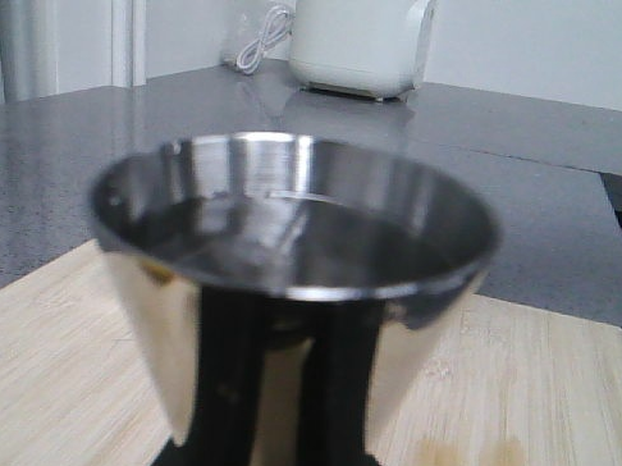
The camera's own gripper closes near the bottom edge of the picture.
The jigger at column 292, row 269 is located 3.7 centimeters from the end effector's fingertips.
